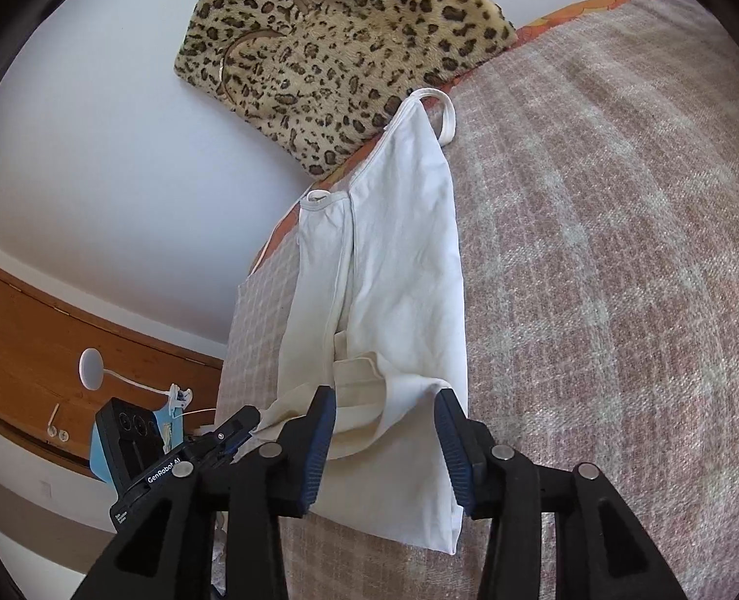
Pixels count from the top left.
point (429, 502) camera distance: 11cm
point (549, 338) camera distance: 11cm
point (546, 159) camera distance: 14cm
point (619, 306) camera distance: 9cm
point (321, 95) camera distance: 33cm
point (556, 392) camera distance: 10cm
